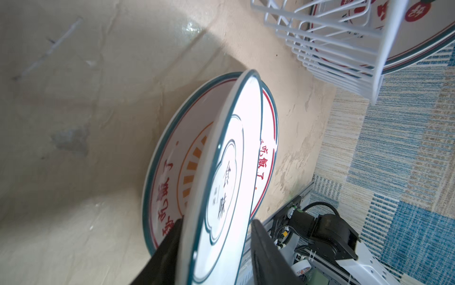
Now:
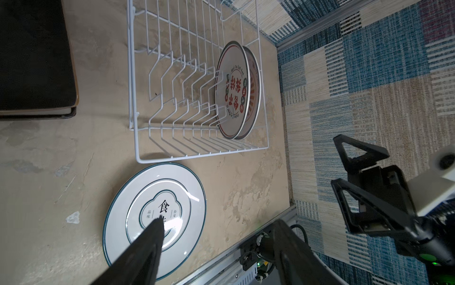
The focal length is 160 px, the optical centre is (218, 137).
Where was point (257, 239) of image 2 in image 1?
[288, 211]
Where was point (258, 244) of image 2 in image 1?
[289, 216]
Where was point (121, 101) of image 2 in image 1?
out of view
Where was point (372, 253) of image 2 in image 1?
[388, 243]
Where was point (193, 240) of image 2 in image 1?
[255, 211]
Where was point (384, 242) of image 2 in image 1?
[408, 237]
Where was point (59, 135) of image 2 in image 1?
out of view
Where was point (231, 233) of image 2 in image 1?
[273, 202]
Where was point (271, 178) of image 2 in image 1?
[312, 147]
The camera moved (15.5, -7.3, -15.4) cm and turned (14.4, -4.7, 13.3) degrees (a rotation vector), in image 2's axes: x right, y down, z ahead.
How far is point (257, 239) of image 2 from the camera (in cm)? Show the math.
Match in image 1: (288, 211)
Lens distortion: small, but non-square pixels can throw off triangulation
Depth by eye: about 52.4 cm
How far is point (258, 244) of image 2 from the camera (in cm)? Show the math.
Match in image 1: (289, 216)
Lens distortion: small, but non-square pixels can throw off triangulation
Depth by eye: about 51.9 cm
